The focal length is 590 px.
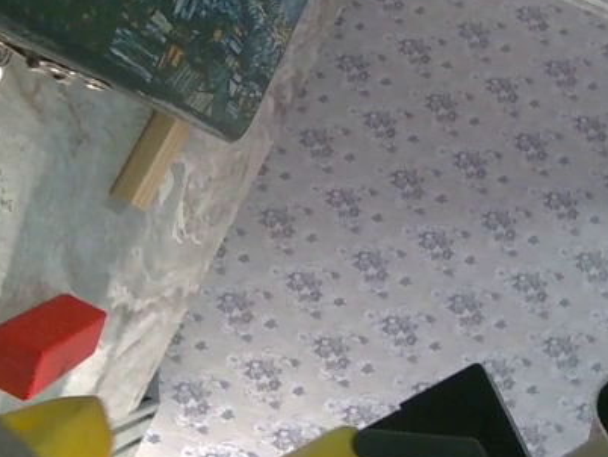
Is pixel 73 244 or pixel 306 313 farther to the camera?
pixel 306 313

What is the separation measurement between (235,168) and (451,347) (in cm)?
34.1

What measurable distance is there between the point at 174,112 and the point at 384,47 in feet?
2.016

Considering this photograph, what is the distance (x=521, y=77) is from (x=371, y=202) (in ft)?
0.856

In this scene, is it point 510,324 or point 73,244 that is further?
point 510,324

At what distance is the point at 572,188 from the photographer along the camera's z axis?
0.722 m

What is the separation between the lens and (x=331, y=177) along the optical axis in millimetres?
714

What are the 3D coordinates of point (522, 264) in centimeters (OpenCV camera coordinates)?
(26.9, 4.4, 71.0)

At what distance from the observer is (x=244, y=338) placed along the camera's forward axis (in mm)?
690

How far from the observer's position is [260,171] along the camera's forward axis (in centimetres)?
71.4

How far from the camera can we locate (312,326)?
69.4cm

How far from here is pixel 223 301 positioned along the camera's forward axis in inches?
27.29

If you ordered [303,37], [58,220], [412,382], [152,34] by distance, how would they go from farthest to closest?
[412,382], [303,37], [58,220], [152,34]

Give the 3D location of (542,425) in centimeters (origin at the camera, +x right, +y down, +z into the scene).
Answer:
(28.4, 23.5, 69.2)

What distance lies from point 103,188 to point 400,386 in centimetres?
46.9

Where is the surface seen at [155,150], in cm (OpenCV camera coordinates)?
(-8.5, -4.5, 34.6)

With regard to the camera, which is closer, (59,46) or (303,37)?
(59,46)

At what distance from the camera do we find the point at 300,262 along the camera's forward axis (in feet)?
2.297

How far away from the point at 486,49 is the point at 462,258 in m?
0.277

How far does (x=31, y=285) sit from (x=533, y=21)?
69.8 cm

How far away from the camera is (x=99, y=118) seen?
0.973 ft

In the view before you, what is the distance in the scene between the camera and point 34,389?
302 mm

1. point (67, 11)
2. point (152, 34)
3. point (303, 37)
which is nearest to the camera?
point (67, 11)
